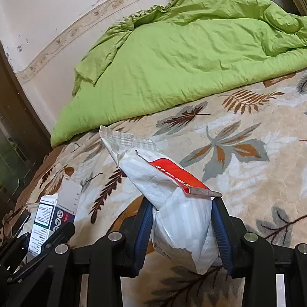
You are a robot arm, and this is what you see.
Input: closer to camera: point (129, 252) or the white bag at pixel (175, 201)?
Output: Point (129, 252).
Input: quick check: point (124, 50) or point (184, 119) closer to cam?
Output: Point (184, 119).
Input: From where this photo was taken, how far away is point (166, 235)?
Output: 9.5 centimeters.
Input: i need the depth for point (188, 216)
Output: 9.5 centimeters.
